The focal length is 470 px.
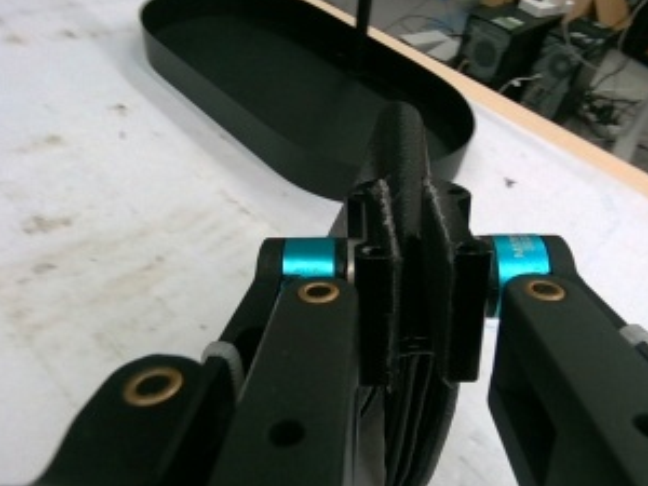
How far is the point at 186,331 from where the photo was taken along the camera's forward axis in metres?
0.216

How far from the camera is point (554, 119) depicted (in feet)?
5.232

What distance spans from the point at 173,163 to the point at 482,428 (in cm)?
22.9

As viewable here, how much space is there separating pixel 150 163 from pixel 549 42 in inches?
61.70

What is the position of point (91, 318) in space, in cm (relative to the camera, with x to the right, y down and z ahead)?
(-10.2, 3.3, 21.7)

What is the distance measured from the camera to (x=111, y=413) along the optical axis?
56 millimetres

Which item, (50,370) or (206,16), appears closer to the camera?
(50,370)

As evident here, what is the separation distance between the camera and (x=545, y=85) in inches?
60.38

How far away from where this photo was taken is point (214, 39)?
415mm

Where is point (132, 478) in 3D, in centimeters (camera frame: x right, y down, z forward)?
(-1.9, 2.3, 4.8)

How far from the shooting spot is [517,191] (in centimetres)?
31.7

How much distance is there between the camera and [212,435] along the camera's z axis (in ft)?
0.198

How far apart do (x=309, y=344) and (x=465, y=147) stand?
0.260 metres

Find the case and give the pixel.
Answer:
[407, 171]

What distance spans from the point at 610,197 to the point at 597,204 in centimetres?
1.7

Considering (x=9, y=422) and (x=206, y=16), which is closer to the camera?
(x=9, y=422)

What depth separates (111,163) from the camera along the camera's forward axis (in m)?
0.292

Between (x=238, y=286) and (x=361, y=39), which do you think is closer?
(x=238, y=286)
